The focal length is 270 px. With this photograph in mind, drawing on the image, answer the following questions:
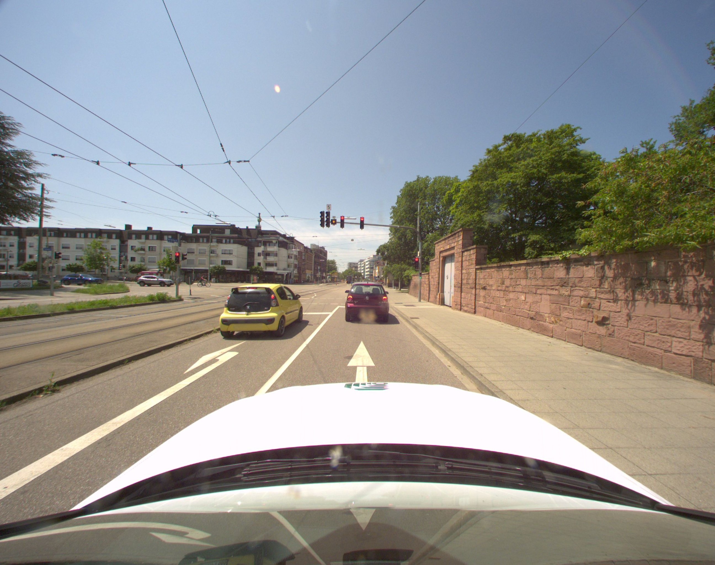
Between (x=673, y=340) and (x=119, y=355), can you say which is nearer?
(x=673, y=340)

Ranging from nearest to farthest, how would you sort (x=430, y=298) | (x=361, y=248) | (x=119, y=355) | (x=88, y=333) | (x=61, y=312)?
(x=119, y=355) → (x=88, y=333) → (x=61, y=312) → (x=430, y=298) → (x=361, y=248)

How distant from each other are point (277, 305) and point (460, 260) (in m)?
8.90

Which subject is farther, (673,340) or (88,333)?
(88,333)

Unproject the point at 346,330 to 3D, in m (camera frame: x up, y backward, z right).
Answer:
(-1.49, -8.13, -0.50)

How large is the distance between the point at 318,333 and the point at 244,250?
7422cm

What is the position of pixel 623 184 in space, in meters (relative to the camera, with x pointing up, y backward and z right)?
(1.53, -4.30, 4.21)

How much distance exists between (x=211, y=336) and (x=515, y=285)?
29.3 feet

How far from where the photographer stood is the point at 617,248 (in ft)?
15.2

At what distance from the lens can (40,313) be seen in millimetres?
9398

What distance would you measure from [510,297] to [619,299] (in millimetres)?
3580

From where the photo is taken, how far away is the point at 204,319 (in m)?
9.83

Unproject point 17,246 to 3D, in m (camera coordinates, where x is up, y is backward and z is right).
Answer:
(8.51, -66.36, -85.59)

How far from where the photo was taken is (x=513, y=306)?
27.2 ft

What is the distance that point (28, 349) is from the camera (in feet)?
17.8

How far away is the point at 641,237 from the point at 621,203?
2.30 ft

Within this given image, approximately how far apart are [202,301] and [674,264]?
20.3 m

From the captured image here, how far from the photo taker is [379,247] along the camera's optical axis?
33068 mm

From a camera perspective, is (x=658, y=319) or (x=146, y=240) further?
(x=146, y=240)

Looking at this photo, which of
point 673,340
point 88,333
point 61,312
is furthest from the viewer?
point 61,312

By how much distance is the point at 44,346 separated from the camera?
570 centimetres

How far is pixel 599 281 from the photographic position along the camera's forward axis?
208 inches

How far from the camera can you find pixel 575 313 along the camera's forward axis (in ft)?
19.1
